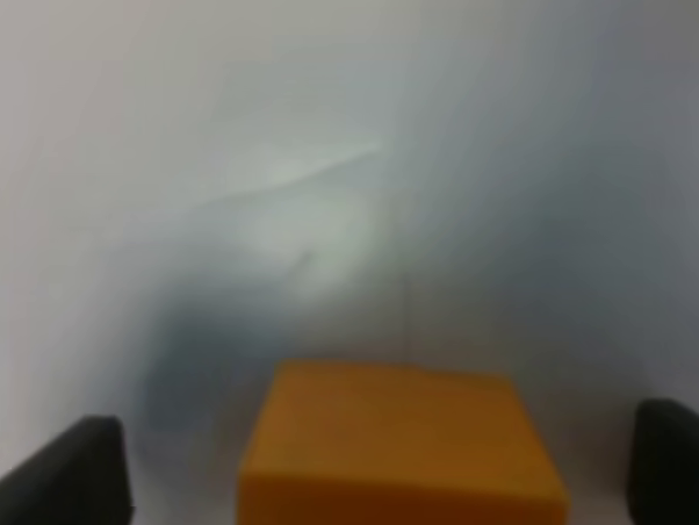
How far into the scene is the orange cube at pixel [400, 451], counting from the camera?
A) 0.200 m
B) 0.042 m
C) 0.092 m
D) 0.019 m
C

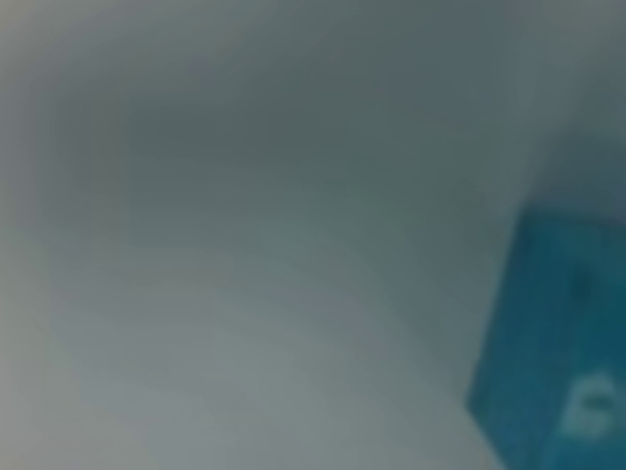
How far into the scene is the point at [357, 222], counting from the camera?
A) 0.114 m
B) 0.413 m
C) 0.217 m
C

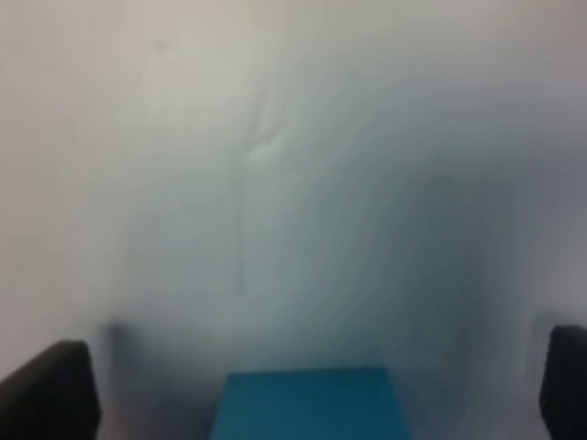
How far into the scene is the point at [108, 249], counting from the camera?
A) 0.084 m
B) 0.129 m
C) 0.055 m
B

